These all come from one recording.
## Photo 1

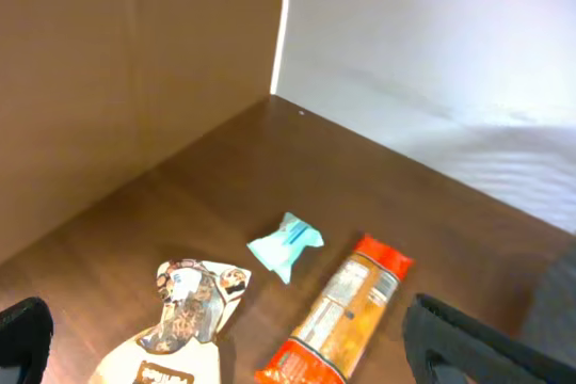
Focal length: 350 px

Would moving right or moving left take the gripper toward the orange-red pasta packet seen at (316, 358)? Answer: right
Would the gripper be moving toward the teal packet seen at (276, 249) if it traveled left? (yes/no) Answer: no
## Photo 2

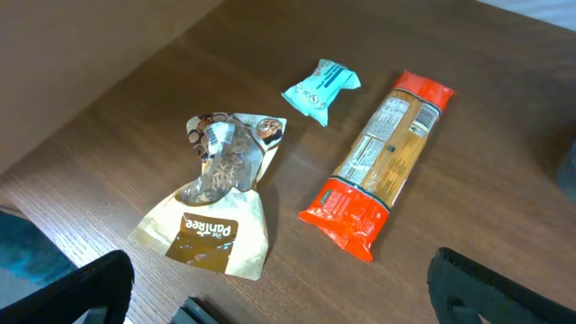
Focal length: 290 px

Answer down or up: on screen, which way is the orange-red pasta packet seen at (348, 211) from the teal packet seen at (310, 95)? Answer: down
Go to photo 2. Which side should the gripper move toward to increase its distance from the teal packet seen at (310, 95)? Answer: left
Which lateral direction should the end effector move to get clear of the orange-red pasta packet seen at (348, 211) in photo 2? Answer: left
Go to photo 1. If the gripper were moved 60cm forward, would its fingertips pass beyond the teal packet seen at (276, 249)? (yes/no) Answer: yes
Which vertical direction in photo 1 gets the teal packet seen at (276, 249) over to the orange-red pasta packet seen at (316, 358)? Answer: down
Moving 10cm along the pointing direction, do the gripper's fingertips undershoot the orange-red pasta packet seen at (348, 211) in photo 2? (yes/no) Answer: yes
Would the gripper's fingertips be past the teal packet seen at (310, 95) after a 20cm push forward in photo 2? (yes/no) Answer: no
